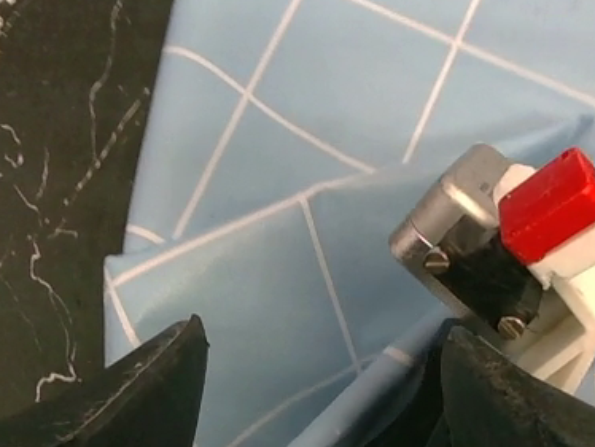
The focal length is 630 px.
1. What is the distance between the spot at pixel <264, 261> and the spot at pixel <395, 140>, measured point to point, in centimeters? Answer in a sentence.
The estimated distance from the spot at pixel <395, 140> to the spot at pixel <264, 261> is 9.7 cm.
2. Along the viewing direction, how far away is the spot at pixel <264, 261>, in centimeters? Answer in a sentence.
The spot at pixel <264, 261> sits 25.0 cm from the camera.
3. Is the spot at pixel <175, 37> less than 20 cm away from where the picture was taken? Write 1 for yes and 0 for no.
0
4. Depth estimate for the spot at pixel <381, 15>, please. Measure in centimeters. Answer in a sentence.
The spot at pixel <381, 15> is at a depth of 32.1 cm.
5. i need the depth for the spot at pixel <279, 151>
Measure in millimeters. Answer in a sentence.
In camera coordinates, the spot at pixel <279, 151> has a depth of 295 mm.
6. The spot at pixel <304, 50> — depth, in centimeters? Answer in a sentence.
From where the picture was taken, the spot at pixel <304, 50> is about 31.1 cm away.
